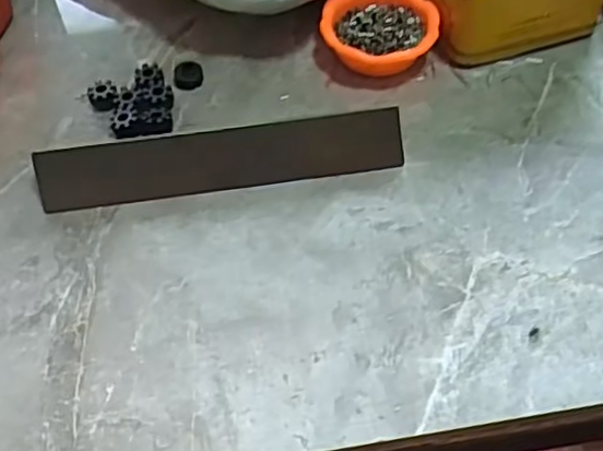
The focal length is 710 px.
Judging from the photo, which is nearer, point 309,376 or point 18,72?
point 309,376

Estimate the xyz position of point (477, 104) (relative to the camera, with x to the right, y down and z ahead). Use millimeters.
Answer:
(116, -80, 468)

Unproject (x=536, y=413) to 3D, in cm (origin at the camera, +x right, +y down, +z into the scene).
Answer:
(11.4, 9.1, 34.6)

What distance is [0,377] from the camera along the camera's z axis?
355 mm

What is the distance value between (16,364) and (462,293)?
9.33 inches

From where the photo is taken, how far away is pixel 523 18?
0.468 m

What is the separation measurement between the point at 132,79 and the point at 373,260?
211 mm

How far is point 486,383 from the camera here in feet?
1.158

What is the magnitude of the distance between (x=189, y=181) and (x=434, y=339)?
173mm

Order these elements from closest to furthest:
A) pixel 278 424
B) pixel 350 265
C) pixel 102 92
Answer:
pixel 278 424
pixel 350 265
pixel 102 92

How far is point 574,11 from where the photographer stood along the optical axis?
48.2 cm

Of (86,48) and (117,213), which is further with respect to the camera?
(86,48)

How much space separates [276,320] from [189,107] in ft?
0.561

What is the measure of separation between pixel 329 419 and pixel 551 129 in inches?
9.47

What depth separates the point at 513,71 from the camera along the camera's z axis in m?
0.483

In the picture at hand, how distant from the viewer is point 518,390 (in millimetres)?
351

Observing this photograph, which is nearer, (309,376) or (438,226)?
(309,376)

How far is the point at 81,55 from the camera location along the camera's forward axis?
49.7 centimetres

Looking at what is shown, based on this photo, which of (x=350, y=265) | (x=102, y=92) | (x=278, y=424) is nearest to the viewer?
(x=278, y=424)

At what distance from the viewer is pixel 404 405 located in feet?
1.135

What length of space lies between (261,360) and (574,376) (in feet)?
0.511

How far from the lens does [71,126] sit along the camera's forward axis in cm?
45.9

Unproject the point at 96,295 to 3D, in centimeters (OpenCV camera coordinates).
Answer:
(-11.2, 3.8, 38.2)
